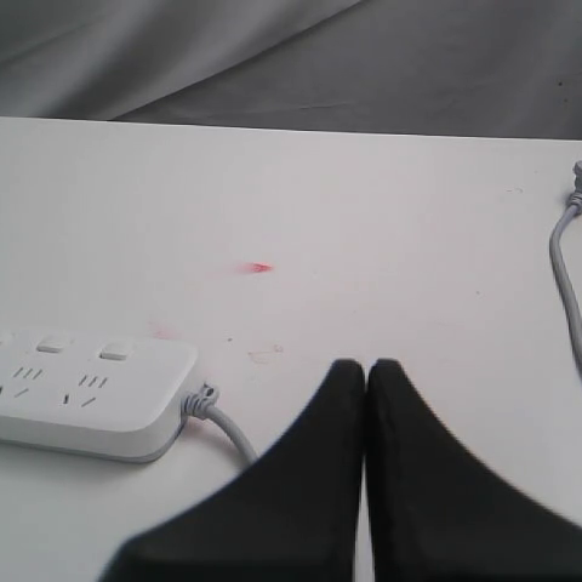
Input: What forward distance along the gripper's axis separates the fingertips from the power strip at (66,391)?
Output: Estimated 183 millimetres.
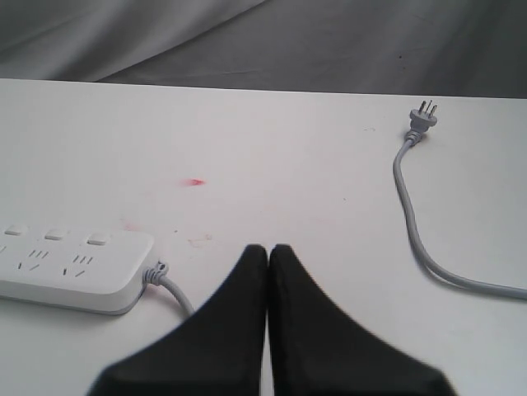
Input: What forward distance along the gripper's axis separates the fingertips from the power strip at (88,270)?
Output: Estimated 177 millimetres.
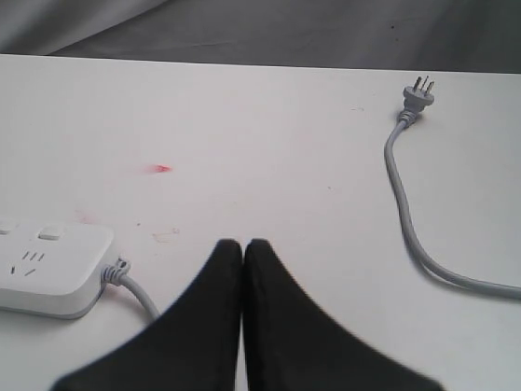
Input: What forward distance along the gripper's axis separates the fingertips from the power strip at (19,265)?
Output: Estimated 181 millimetres.
